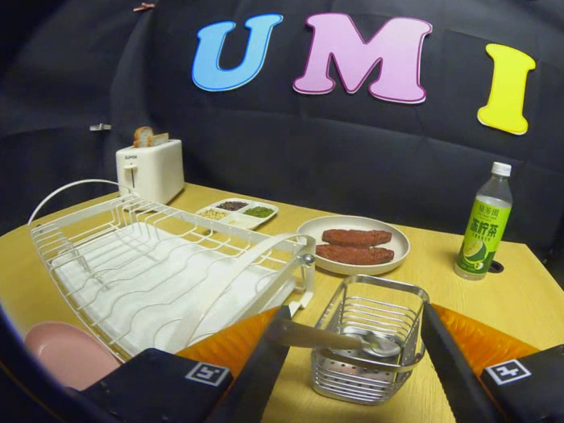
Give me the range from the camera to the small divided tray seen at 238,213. 57.3 centimeters
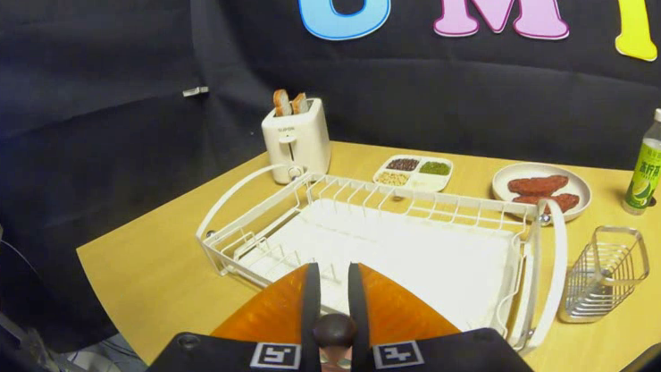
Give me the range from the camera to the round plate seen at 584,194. 39.4 centimeters
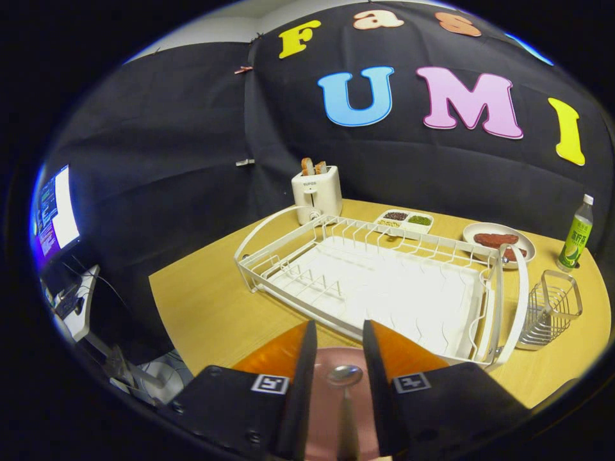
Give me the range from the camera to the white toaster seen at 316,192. 55.6 centimeters
